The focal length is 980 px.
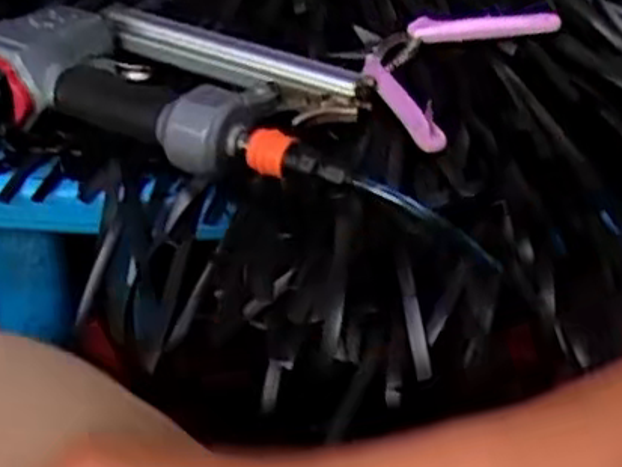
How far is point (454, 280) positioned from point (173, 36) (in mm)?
289

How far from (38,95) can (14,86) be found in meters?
0.02

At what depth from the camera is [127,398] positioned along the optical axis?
0.45m

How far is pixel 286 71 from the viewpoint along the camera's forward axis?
0.66 m

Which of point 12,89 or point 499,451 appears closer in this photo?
point 499,451

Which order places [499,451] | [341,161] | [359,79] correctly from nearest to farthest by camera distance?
[499,451] → [341,161] → [359,79]

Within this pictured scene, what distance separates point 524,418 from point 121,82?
417mm

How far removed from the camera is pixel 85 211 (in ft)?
2.02

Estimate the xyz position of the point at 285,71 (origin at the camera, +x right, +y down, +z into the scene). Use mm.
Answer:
(-17, -110, 665)

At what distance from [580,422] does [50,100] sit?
0.44 metres

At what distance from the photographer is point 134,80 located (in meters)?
0.67

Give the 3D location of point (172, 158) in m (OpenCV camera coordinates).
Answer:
(-0.086, -0.046, 0.605)

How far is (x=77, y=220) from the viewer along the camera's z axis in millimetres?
624

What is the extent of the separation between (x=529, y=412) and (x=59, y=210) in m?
0.38

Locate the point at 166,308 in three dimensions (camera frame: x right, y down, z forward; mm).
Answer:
(-87, 45, 586)

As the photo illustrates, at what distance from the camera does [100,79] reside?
644mm

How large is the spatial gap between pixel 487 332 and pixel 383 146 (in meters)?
0.13

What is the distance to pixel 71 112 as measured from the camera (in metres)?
0.64

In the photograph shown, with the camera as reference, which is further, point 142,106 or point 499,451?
point 142,106

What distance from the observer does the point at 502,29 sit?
2.220ft

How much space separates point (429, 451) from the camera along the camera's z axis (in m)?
0.30

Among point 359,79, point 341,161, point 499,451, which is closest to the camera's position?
point 499,451
